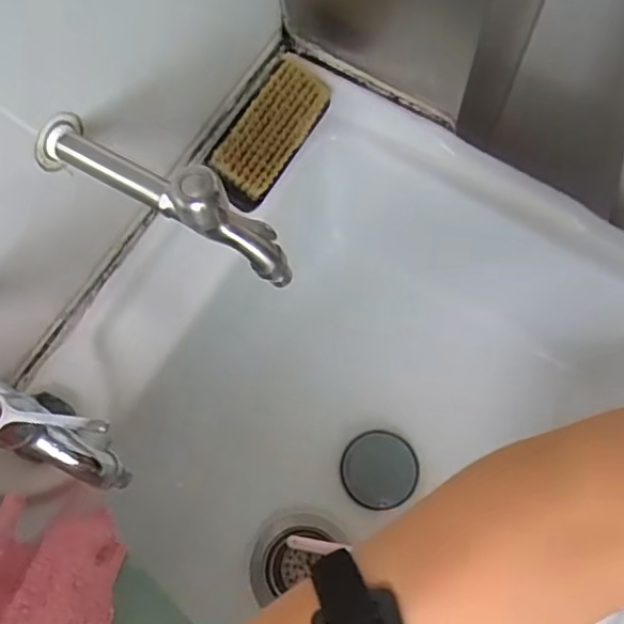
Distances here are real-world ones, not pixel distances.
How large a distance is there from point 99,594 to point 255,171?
0.347 m

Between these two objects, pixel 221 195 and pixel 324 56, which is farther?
pixel 324 56

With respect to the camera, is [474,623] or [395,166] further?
[395,166]

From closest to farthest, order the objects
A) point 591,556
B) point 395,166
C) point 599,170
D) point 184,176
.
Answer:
1. point 591,556
2. point 184,176
3. point 395,166
4. point 599,170

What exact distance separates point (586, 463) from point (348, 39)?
1.589ft

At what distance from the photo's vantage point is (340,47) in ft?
1.983

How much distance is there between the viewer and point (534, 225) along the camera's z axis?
23.47 inches

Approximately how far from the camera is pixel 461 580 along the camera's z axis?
257mm

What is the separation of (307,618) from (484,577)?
74 mm

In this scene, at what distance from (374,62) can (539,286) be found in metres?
0.279

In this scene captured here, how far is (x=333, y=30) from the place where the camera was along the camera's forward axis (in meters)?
0.602

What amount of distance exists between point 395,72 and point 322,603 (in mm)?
501

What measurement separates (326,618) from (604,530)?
0.379 ft

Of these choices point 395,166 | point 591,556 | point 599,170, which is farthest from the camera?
point 599,170

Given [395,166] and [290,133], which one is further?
[395,166]

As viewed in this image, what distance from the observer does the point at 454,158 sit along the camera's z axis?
593 mm

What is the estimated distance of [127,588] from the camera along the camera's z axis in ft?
1.564

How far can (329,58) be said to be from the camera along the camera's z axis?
1.997 feet

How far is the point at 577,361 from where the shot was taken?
2.289ft

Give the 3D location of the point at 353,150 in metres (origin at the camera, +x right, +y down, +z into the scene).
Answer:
(0.040, -0.159, 0.625)

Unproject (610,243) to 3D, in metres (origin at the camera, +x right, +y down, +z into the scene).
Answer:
(0.266, -0.061, 0.567)

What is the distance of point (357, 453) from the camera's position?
27.01 inches

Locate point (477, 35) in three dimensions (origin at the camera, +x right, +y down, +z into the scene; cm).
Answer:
(21.7, -36.3, 83.7)
